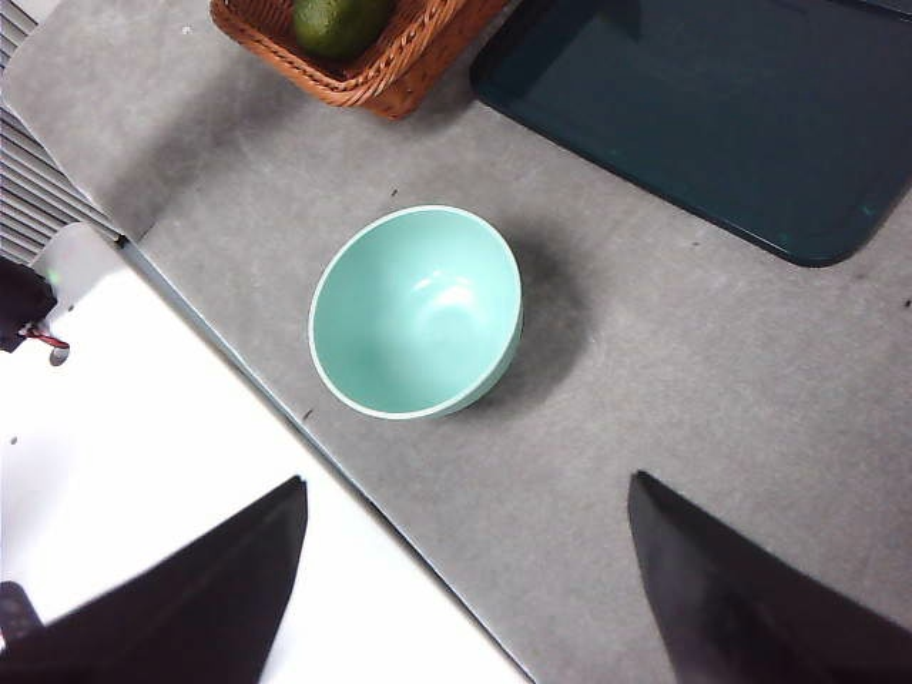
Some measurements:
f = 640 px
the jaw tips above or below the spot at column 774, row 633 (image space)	above
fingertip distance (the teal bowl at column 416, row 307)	27.5 centimetres
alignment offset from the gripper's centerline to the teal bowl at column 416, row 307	3.1 centimetres to the left, 5.1 centimetres down
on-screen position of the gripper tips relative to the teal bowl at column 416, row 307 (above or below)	below
